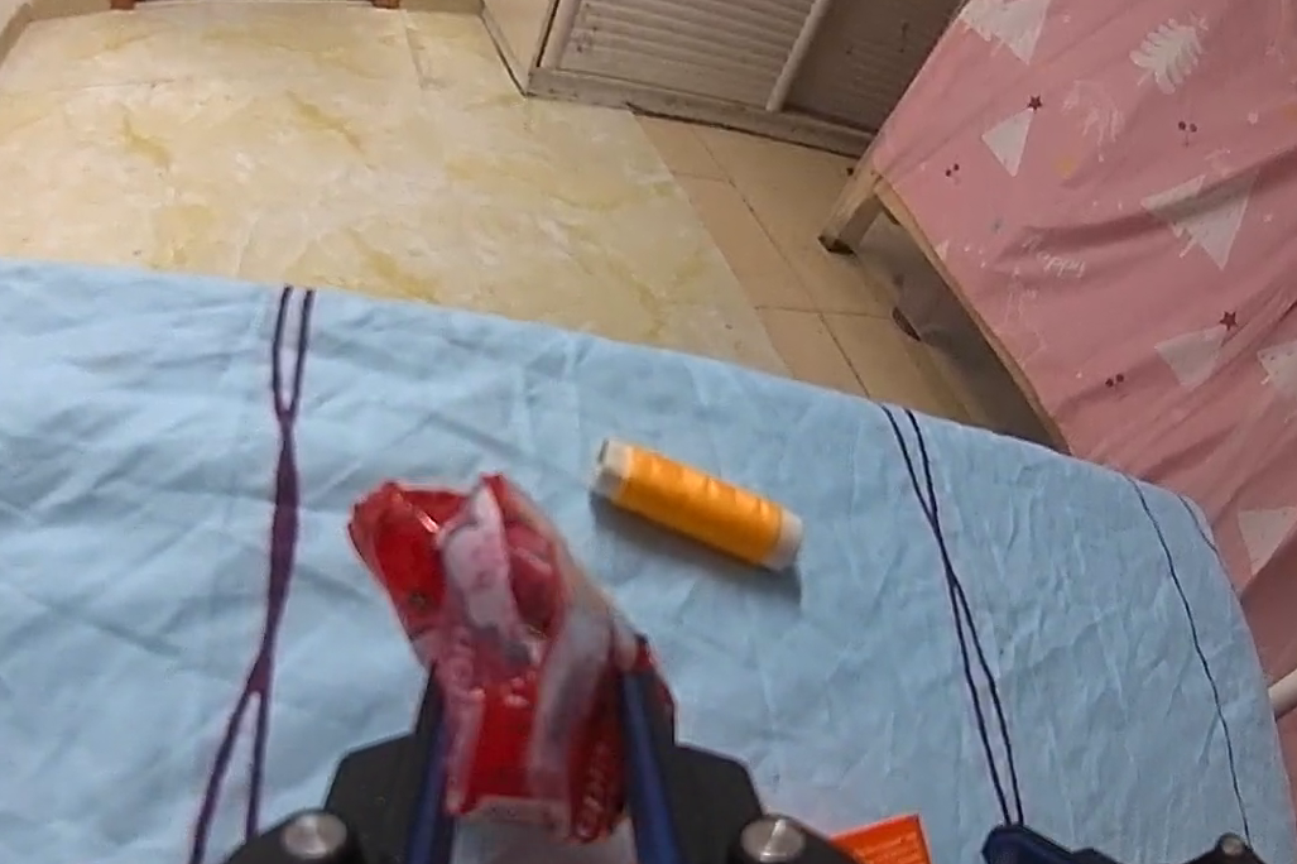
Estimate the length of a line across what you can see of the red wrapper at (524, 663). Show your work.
Physical size: about 5.2 cm
Endpoints: (465, 494), (586, 840)
Size in the image = sqrt((586 - 465)^2 + (840 - 494)^2) = 367 px
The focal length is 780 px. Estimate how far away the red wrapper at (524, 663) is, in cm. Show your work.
Depth = focal length * physical size / size in the image = 780 * 5.2 / 367 = 11.1 cm
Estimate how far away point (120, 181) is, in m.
1.31
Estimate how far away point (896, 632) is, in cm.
20.7
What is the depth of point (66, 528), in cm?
15.4
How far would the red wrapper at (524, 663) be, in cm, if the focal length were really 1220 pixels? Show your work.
Depth = focal length * physical size / size in the image = 1220 * 5.2 / 367 = 17.3 cm
